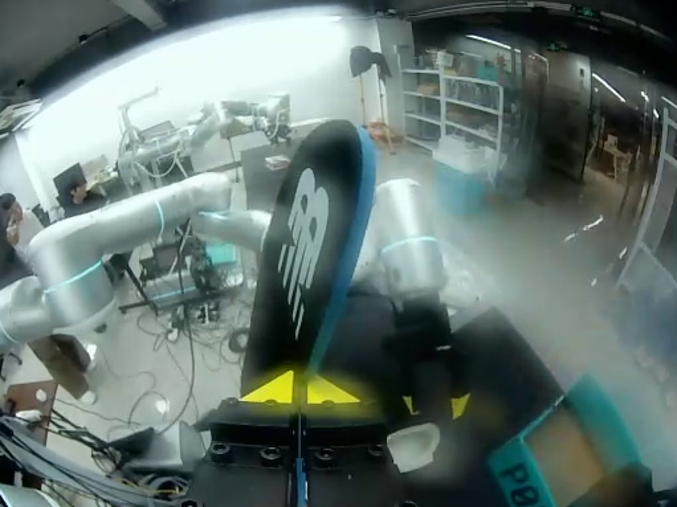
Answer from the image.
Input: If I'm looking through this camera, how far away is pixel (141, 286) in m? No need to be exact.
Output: 1.7
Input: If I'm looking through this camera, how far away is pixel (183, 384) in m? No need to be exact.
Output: 1.4
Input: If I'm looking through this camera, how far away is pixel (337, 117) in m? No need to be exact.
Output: 4.5
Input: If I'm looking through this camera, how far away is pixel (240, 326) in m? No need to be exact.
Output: 1.8
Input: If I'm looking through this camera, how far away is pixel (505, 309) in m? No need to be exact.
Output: 1.8
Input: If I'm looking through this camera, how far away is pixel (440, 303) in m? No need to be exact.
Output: 0.4
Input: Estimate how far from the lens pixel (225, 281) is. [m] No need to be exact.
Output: 2.0
